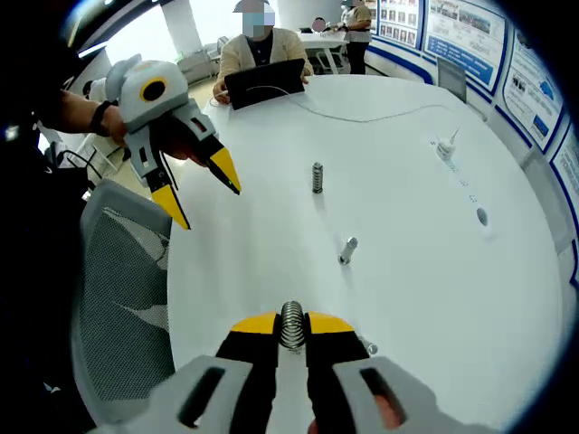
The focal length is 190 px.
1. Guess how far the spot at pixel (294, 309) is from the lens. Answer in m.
That's 0.121 m.
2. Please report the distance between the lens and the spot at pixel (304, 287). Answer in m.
0.233 m, roughly.
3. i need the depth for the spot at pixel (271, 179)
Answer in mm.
Estimated at 322 mm.
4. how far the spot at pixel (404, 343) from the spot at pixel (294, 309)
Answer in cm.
It comes to 18.3 cm.
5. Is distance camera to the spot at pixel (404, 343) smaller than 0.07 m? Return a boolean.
False
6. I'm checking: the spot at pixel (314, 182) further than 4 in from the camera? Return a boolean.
True
